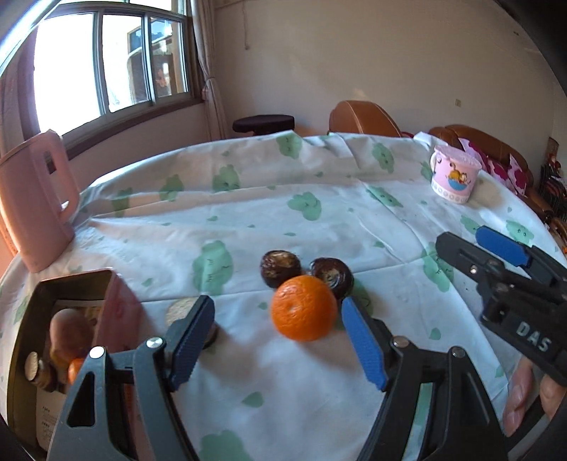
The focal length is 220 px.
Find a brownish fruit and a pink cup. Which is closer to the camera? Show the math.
Brownish fruit: pixel (280, 266), depth: about 18.0 cm
Pink cup: pixel (455, 170), depth: about 25.8 cm
Comparison: 18.0 < 25.8
Closer to the camera: brownish fruit
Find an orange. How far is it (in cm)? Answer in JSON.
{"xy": [304, 304], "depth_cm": 13.2}
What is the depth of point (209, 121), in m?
1.94
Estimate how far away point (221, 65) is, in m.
1.74
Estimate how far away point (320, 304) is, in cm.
13.1
